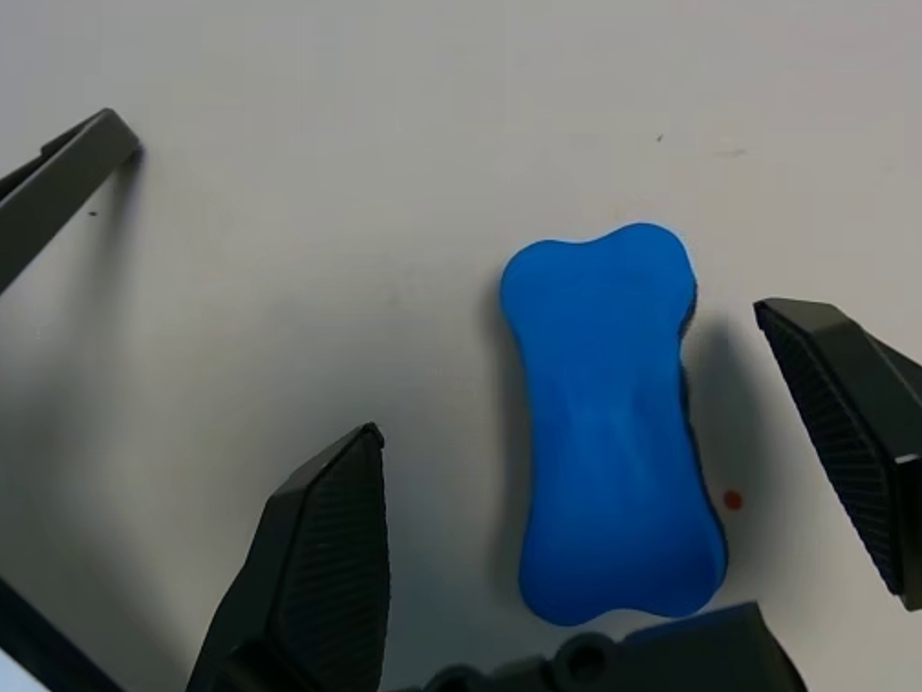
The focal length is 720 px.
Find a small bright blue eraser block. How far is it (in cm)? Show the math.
Location: (622, 531)
Edges: (595, 240), (626, 607)
Size in the image = sqrt((626 - 595)^2 + (607 - 240)^2) = 368 px
Physical size: about 7.1 cm
Distance = focal length * physical size / size in the image = 720 * 7.1 / 368 = 13.9 cm
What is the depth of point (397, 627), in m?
0.155
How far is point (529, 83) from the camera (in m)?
0.163
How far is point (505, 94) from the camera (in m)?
0.163
